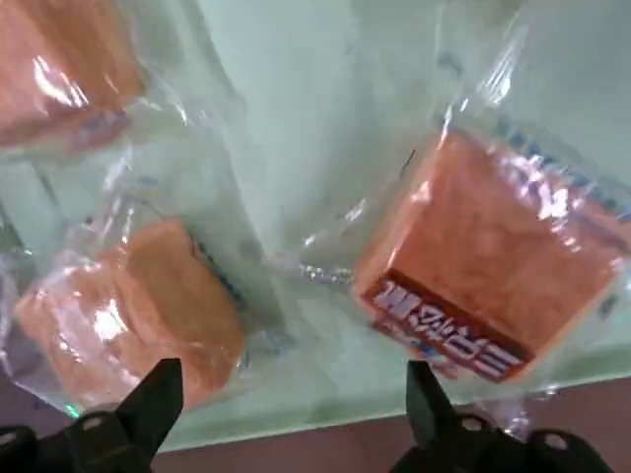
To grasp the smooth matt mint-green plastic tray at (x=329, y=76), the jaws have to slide right.
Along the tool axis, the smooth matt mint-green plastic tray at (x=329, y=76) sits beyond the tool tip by 20mm.
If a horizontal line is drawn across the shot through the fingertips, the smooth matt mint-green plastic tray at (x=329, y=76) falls above it.
